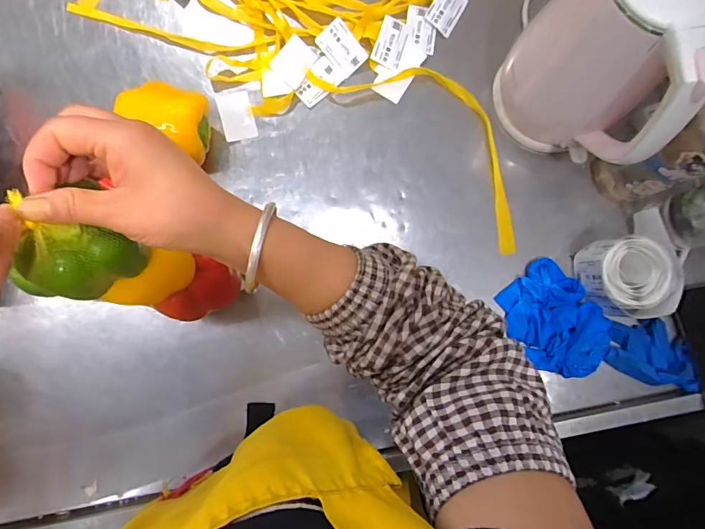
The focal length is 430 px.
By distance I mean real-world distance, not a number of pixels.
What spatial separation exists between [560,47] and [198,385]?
1.822ft

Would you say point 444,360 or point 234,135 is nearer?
point 444,360

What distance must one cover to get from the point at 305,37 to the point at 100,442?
561 mm

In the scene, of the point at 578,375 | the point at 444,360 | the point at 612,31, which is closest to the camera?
the point at 444,360

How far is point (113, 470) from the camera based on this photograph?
1.668 feet

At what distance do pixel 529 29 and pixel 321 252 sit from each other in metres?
0.386

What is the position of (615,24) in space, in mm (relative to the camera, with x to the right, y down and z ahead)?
(233, -214, 380)

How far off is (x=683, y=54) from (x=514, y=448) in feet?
1.099

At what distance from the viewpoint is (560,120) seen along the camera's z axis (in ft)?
1.648

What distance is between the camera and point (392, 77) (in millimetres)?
557

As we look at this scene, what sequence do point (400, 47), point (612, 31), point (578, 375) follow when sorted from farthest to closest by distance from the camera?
1. point (400, 47)
2. point (578, 375)
3. point (612, 31)

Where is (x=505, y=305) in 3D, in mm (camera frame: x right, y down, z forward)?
(189, 51, 529)

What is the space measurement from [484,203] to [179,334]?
408mm

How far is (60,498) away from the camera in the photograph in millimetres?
505

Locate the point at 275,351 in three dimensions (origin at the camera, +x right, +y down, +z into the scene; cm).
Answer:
(-9.6, 10.9, 53.6)

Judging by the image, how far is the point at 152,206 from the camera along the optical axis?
0.249m

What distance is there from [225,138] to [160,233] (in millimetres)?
323

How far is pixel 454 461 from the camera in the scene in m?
0.251

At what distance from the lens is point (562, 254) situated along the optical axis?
0.546 metres

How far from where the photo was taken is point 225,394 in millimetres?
525

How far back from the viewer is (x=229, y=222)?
0.264 m

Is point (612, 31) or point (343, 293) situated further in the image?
point (612, 31)

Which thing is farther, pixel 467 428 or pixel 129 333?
pixel 129 333
